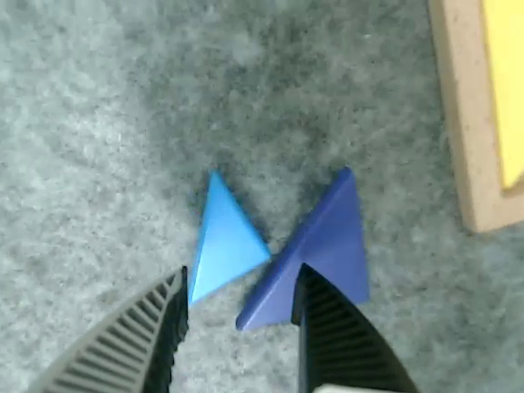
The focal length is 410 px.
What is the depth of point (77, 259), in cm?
15.6
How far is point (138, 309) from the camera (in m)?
0.103
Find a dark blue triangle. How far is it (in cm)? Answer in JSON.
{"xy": [326, 242], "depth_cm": 14.4}
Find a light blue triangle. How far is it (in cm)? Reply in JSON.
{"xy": [231, 250], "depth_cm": 14.5}
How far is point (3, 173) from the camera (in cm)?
14.2
